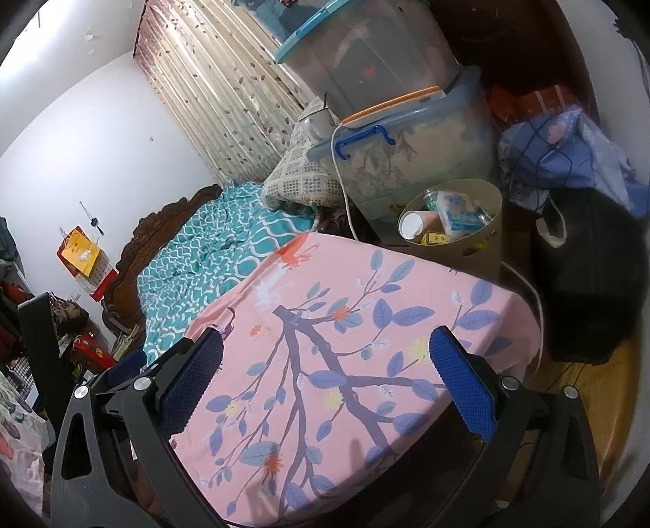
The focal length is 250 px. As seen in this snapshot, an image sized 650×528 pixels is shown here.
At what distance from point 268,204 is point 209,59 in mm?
1388

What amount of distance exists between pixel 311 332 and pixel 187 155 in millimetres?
2606

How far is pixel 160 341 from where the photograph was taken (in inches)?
29.82

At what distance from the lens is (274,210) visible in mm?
1035

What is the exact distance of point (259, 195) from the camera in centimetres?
174.8

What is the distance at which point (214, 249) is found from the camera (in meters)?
1.356

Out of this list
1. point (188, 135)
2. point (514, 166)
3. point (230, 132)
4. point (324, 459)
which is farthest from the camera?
point (188, 135)

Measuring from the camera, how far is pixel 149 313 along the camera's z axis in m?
1.130

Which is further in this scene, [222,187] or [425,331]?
[222,187]

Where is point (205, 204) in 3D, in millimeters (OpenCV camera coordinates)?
(-1170, -576, 2242)

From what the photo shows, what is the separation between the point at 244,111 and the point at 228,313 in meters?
1.517

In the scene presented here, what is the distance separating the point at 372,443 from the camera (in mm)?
195

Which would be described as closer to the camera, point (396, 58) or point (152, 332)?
point (396, 58)

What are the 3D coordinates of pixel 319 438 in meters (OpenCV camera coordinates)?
(-0.006, 0.189, 0.228)

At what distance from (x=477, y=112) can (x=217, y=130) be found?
206.8 cm

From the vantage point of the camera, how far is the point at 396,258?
1.254 feet

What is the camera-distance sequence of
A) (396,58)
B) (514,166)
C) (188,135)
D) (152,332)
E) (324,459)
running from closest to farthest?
(324,459)
(396,58)
(514,166)
(152,332)
(188,135)

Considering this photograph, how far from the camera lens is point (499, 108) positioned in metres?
0.738

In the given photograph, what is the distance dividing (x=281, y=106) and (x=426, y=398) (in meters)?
1.616

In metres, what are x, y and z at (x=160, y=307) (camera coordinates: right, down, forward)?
(-0.857, 0.229, 1.105)

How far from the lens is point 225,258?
115.5 cm

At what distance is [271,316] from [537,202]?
28.82 inches
